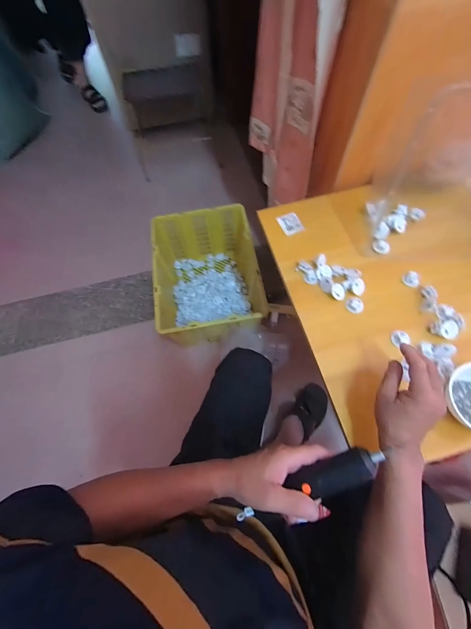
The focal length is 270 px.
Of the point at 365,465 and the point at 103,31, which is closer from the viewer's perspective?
the point at 365,465

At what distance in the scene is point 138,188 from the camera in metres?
2.138

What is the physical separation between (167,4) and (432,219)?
1431 mm

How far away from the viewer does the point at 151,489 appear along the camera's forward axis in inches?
14.69

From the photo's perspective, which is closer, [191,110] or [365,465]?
[365,465]

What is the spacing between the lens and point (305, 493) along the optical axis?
12.68 inches

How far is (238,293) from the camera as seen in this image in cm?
104.9

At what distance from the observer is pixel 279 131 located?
711 millimetres

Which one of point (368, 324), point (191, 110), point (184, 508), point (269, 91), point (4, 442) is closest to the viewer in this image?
point (184, 508)

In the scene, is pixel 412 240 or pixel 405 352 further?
pixel 412 240

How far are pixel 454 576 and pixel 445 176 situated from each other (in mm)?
889

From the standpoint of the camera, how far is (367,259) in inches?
22.45

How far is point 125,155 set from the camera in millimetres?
2000

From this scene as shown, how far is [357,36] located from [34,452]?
1.462 m

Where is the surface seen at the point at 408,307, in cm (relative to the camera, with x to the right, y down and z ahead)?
(34.4, -1.4, 53.1)

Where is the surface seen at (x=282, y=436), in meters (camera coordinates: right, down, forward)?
(0.146, 0.383, 0.836)

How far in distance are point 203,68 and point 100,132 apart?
0.924 metres

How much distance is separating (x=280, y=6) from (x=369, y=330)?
0.682 metres

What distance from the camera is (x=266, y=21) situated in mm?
587

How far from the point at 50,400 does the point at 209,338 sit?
64.3 centimetres

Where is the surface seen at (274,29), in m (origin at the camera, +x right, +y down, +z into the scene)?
(0.085, -0.618, 0.578)

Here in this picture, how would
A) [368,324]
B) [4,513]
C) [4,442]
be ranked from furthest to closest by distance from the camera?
[4,442] > [368,324] > [4,513]

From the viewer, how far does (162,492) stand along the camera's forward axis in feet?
1.222
